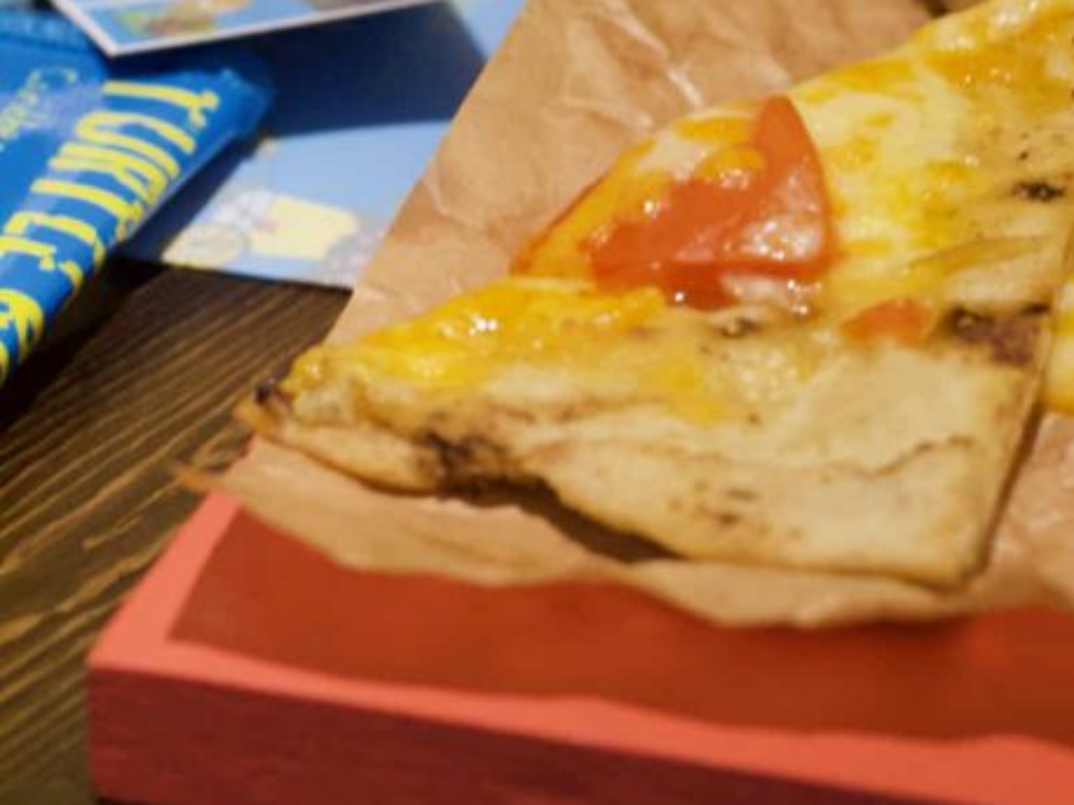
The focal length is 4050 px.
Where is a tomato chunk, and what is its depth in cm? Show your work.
Pixel: (725, 219)
Opposite edges: (599, 282), (821, 170)
Apparent size = sqrt((821 - 599)**2 + (282 - 170)**2) = 249 px
Real size ~ 3.3 cm
Distance from the camera = focal length * real size / apparent size = 4050 * 3.3 / 249 = 53.7 cm
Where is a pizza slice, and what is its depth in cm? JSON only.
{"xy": [779, 306], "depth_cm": 52.7}
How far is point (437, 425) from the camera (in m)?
0.503
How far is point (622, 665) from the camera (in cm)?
47.7
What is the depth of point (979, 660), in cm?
48.0
